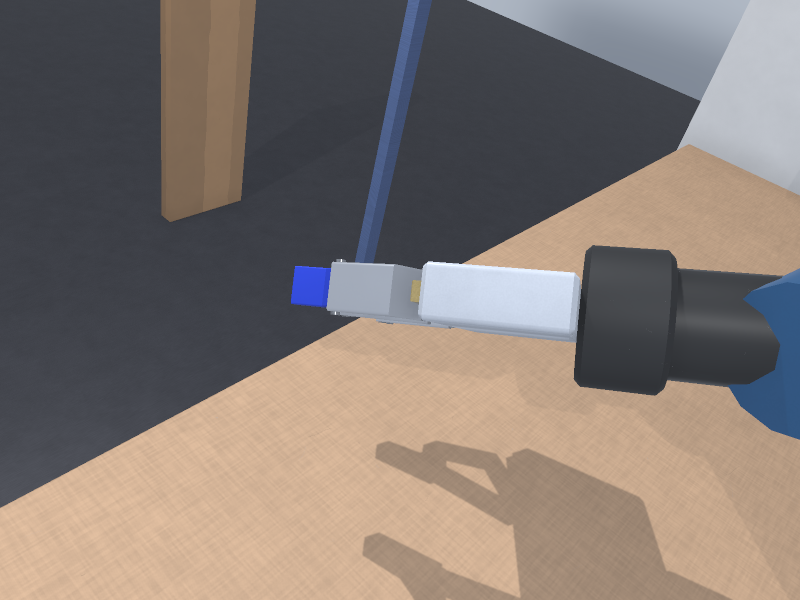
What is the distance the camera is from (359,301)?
0.307 m

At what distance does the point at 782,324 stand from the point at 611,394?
22.5 cm

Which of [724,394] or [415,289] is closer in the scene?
[415,289]

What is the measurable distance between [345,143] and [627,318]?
2.582m

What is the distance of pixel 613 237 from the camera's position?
695 mm

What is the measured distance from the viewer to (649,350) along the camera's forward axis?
11.59 inches

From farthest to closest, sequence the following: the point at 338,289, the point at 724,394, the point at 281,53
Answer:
1. the point at 281,53
2. the point at 724,394
3. the point at 338,289

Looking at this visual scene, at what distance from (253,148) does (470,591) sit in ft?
7.914

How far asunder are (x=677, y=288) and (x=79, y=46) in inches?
129.30

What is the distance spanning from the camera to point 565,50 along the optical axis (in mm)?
4592

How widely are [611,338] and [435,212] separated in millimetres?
2208

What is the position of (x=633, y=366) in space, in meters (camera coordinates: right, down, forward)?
(0.103, 0.029, 0.300)

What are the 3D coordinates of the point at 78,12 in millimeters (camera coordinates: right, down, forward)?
(-1556, -1391, 3303)

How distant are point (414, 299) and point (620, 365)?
0.097 metres

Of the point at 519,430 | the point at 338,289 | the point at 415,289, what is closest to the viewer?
the point at 415,289

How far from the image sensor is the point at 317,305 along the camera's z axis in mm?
333

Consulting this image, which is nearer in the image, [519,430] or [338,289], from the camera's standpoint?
[338,289]

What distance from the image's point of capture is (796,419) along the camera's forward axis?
0.288 m

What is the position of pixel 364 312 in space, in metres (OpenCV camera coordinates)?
(-0.016, 0.006, 0.305)

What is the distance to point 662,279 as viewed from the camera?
0.973 feet

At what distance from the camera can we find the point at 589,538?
395 millimetres

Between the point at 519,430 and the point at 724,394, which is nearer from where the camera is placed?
the point at 519,430

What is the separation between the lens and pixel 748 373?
296mm
